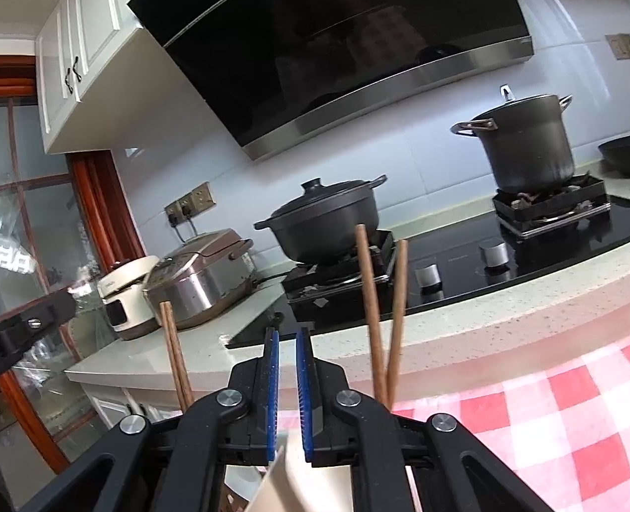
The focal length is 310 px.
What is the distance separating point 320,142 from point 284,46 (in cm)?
32.2

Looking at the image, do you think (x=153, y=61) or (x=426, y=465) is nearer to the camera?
(x=426, y=465)

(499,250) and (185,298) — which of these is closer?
(499,250)

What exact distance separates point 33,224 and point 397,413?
4.650ft

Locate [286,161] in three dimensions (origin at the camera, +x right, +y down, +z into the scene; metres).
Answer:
(-0.088, -0.299, 0.940)

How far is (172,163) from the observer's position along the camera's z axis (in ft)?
3.561

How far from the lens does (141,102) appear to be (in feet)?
3.123

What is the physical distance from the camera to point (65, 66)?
691mm

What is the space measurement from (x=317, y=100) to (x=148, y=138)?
0.794 m

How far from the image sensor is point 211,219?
3.573 ft

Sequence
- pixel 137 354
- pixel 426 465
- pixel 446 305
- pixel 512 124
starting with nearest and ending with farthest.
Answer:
pixel 426 465 < pixel 446 305 < pixel 512 124 < pixel 137 354

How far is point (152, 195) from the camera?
3.821 ft

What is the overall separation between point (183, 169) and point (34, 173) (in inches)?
29.17

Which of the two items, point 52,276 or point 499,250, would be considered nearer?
point 499,250

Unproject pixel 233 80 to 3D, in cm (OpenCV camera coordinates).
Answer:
(-20.4, -46.7, 69.8)

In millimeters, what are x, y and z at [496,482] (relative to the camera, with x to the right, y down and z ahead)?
(44, 51, 47)

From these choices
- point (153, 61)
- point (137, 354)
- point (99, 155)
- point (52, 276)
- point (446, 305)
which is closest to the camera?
point (446, 305)

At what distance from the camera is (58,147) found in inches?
34.48

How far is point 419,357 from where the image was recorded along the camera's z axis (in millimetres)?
310

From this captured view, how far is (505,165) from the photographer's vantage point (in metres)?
0.467

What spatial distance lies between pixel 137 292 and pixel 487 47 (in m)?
1.252

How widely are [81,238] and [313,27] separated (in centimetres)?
127.4

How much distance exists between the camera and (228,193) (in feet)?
3.403
